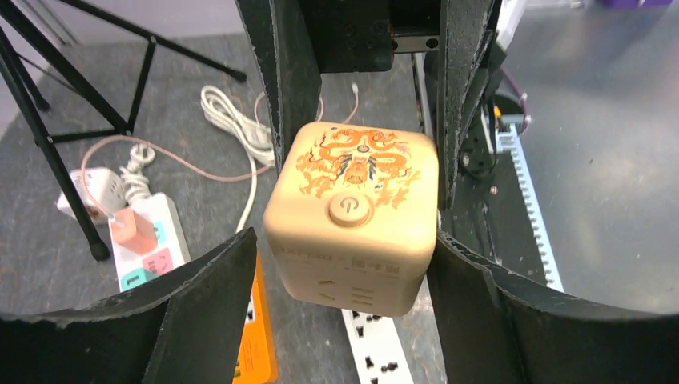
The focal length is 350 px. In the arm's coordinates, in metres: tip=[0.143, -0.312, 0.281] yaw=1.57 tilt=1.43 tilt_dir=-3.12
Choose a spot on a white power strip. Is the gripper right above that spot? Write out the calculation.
White power strip: pixel (380, 362)
Spot straight below the gripper: (340, 236)
Gap right in the picture ≈ 0.004 m
Gap up in the picture ≈ -0.028 m
Picture right, in the arm's axes = (cos(yaw), sin(yaw)) = (cos(1.57), sin(1.57)) = (0.001, 1.000)
Picture up, in the arm's axes = (-sin(yaw), cos(yaw)) = (-1.000, 0.001)
Move = gap right · picture right + gap up · picture up = 0.004 · (0.001, 1.000) + (-0.028) · (-1.000, 0.001) = (0.028, 0.004) m
New position = tip + move = (0.143, -0.312) + (0.028, 0.004) = (0.171, -0.308) m
Distance to move = √(0.028² + 0.004²) = 0.028 m
Lined up (within 0.02 m)? 0.028 ≥ 0.02, so no
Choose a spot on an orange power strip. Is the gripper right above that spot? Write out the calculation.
Orange power strip: pixel (255, 364)
Spot straight below the gripper: (340, 236)
Gap right in the picture ≈ -0.121 m
Gap up in the picture ≈ -0.028 m
Picture right, in the arm's axes = (cos(yaw), sin(yaw)) = (cos(1.57), sin(1.57)) = (0.001, 1.000)
Picture up, in the arm's axes = (-sin(yaw), cos(yaw)) = (-1.000, 0.001)
Move = gap right · picture right + gap up · picture up = -0.121 · (0.001, 1.000) + (-0.028) · (-1.000, 0.001) = (0.028, -0.121) m
New position = tip + move = (0.143, -0.312) + (0.028, -0.121) = (0.171, -0.433) m
Distance to move = √(0.028² + (-0.121)²) = 0.124 m
Lined up (within 0.02 m)? 0.124 ≥ 0.02, so no
